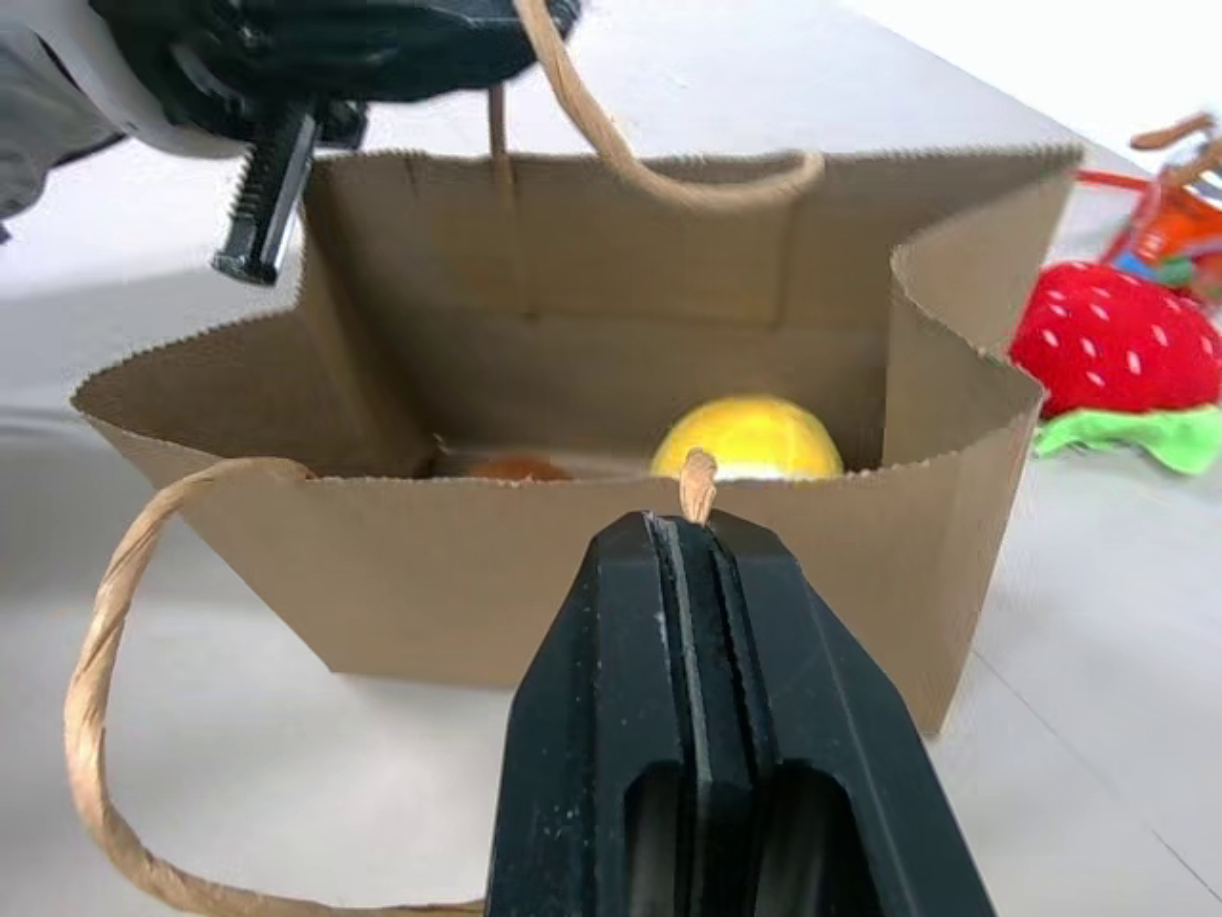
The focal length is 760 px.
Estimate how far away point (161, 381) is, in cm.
17.2
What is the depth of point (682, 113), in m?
0.52
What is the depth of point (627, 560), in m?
0.07
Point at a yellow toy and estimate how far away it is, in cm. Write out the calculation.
Position in the image: (760, 438)
Opposite edges: (664, 440), (828, 436)
Size in pixels = √((828 − 664)² + (440 − 436)²) = 164 px
Actual size ≈ 5.1 cm
Depth = focal length × actual size ÷ size in pixels = 760 × 5.1 ÷ 164 = 23.6 cm
